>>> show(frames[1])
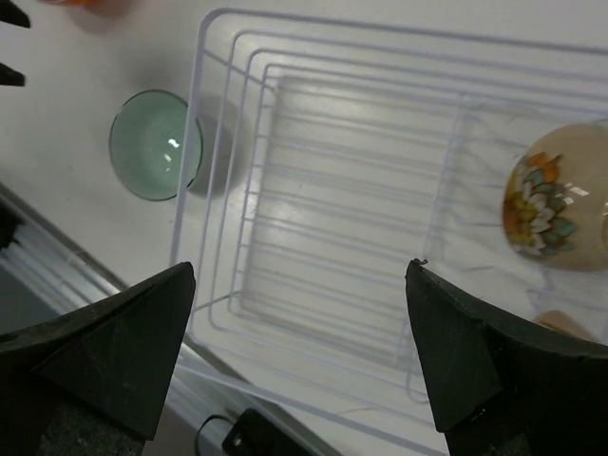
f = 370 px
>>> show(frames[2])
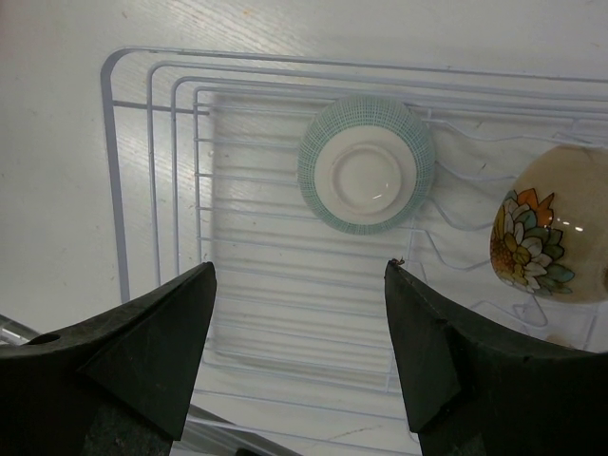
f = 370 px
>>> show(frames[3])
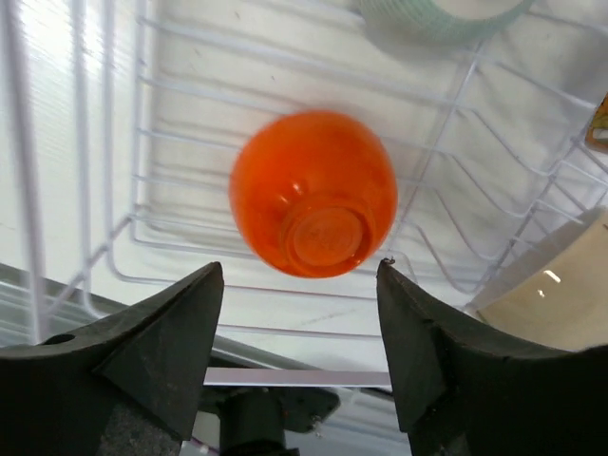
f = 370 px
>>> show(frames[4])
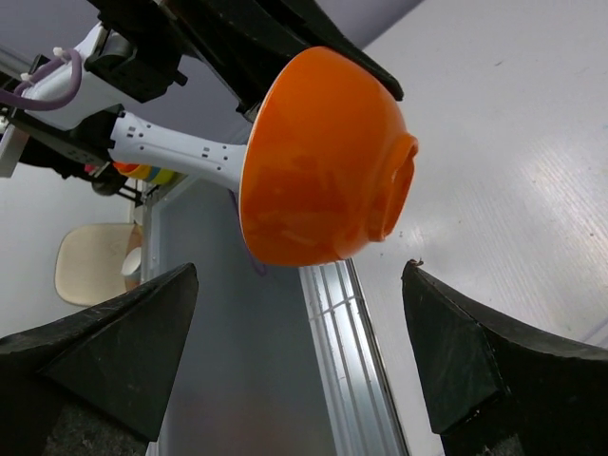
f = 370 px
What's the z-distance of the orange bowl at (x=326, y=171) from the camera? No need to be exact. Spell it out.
one hundred fifty-four millimetres

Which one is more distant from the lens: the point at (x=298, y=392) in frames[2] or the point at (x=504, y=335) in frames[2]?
the point at (x=298, y=392) in frames[2]

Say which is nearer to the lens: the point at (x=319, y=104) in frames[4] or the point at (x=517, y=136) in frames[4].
the point at (x=319, y=104) in frames[4]

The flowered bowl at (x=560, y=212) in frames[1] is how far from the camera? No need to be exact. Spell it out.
two hundred forty-seven millimetres

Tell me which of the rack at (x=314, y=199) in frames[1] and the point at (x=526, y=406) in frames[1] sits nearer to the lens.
the point at (x=526, y=406) in frames[1]

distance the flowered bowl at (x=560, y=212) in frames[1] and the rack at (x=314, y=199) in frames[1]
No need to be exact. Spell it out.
two hundred twenty-seven millimetres

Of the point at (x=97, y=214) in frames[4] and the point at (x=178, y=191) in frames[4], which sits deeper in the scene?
the point at (x=97, y=214) in frames[4]

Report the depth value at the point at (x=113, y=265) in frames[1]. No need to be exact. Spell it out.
four hundred eighty-seven millimetres

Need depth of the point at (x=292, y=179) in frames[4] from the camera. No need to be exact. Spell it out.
one hundred fifty-four millimetres

